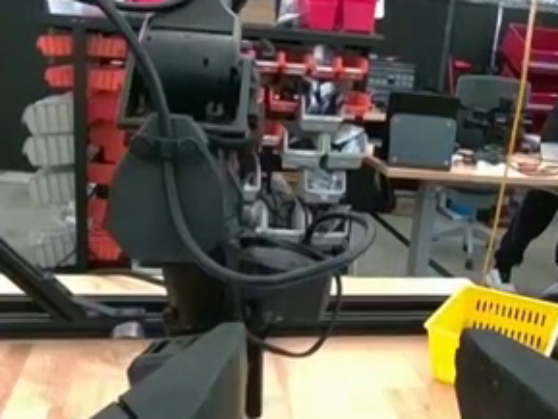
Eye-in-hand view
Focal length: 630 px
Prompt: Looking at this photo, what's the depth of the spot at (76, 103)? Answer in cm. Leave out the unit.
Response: 252.5

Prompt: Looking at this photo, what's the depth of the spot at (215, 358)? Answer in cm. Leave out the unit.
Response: 8.7

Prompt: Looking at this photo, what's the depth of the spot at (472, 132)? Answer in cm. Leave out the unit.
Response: 282.7

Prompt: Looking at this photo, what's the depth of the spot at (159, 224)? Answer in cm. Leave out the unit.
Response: 31.9

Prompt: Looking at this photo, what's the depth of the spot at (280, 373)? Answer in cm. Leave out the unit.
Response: 59.1

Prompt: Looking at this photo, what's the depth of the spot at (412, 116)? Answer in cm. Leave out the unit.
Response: 224.4

